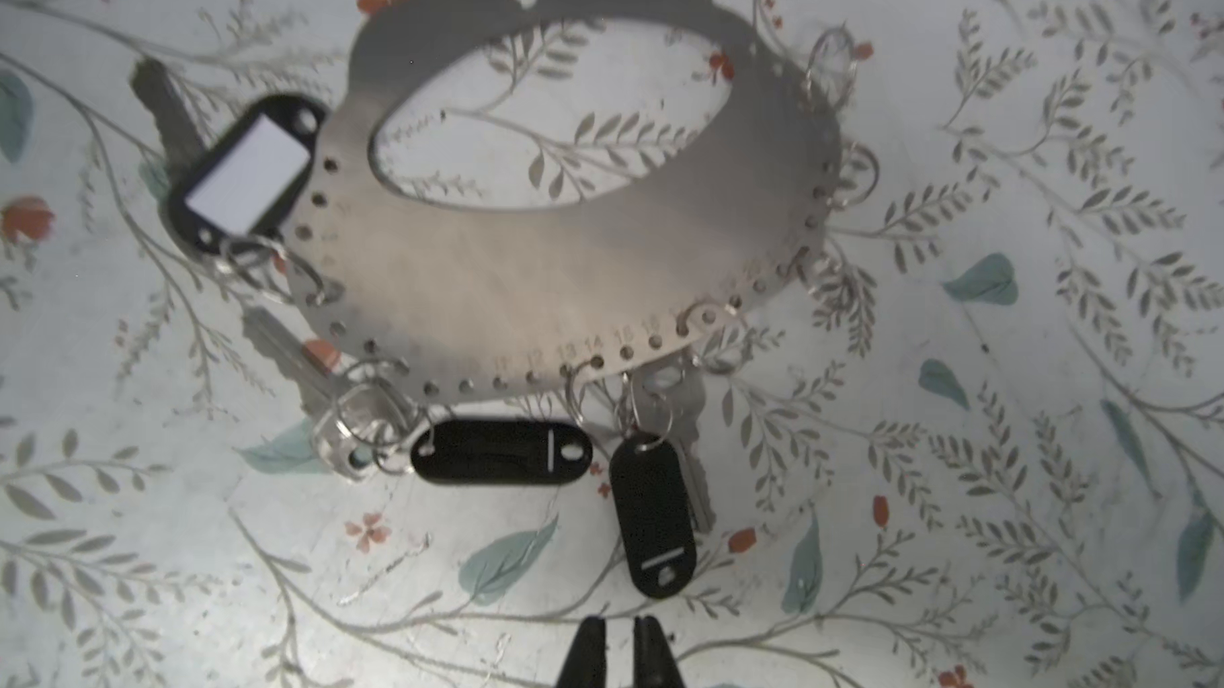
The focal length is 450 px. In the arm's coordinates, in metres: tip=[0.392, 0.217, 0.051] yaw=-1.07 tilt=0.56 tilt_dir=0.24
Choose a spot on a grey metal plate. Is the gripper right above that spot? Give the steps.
Grey metal plate: at (495, 297)
Where the gripper would land: (593, 571)
Offset right in the picture ≈ -0.030 m
Offset up in the picture ≈ 0.078 m
Picture right, in the arm's axes = (cos(yaw), sin(yaw)) = (cos(-1.07), sin(-1.07)) = (0.480, -0.877)
Picture up, in the arm's axes = (-sin(yaw), cos(yaw)) = (0.877, 0.480)
Move = offset right * picture right + offset up * picture up = -0.030 * (0.480, -0.877) + 0.078 * (0.877, 0.480) = (0.054, 0.064) m
Target = tip + move = (0.392, 0.217) + (0.054, 0.064) = (0.446, 0.281) m
Length of the move = sqrt(0.054^2 + 0.064^2) = 0.084 m
Lined up (within 0.02 m)? 0.084 >= 0.02, so no
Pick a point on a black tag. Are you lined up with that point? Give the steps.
Black tag: at (652, 501)
Where the gripper would land: (593, 571)
Offset right in the picture ≈ 0.018 m
Offset up in the picture ≈ 0.020 m
Picture right, in the arm's axes = (cos(yaw), sin(yaw)) = (cos(-1.07), sin(-1.07)) = (0.480, -0.877)
Picture up, in the arm's axes = (-sin(yaw), cos(yaw)) = (0.877, 0.480)
Move = offset right * picture right + offset up * picture up = 0.018 * (0.480, -0.877) + 0.020 * (0.877, 0.480) = (0.026, -0.006) m
Target = tip + move = (0.392, 0.217) + (0.026, -0.006) = (0.418, 0.211) m
Length of the move = sqrt(0.026^2 + (-0.006)^2) = 0.027 m
Lined up (within 0.02 m)? 0.027 >= 0.02, so no
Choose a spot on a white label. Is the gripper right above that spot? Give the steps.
White label: at (266, 160)
Where the gripper would land: (593, 571)
Offset right in the picture ≈ -0.092 m
Offset up in the picture ≈ 0.111 m
Picture right, in the arm's axes = (cos(yaw), sin(yaw)) = (cos(-1.07), sin(-1.07)) = (0.480, -0.877)
Picture up, in the arm's axes = (-sin(yaw), cos(yaw)) = (0.877, 0.480)
Move = offset right * picture right + offset up * picture up = -0.092 * (0.480, -0.877) + 0.111 * (0.877, 0.480) = (0.053, 0.134) m
Target = tip + move = (0.392, 0.217) + (0.053, 0.134) = (0.445, 0.351) m
Length of the move = sqrt(0.053^2 + 0.134^2) = 0.144 m
Lined up (within 0.02 m)? 0.144 >= 0.02, so no
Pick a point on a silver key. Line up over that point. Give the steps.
Silver key: at (665, 381)
Where the gripper would land: (593, 571)
Offset right in the picture ≈ 0.023 m
Offset up in the picture ≈ 0.055 m
Picture right, in the arm's axes = (cos(yaw), sin(yaw)) = (cos(-1.07), sin(-1.07)) = (0.480, -0.877)
Picture up, in the arm's axes = (-sin(yaw), cos(yaw)) = (0.877, 0.480)
Move = offset right * picture right + offset up * picture up = 0.023 * (0.480, -0.877) + 0.055 * (0.877, 0.480) = (0.059, 0.006) m
Target = tip + move = (0.392, 0.217) + (0.059, 0.006) = (0.451, 0.223) m
Length of the move = sqrt(0.059^2 + 0.006^2) = 0.059 m
Lined up already (within 0.02 m)? 0.059 >= 0.02, so no
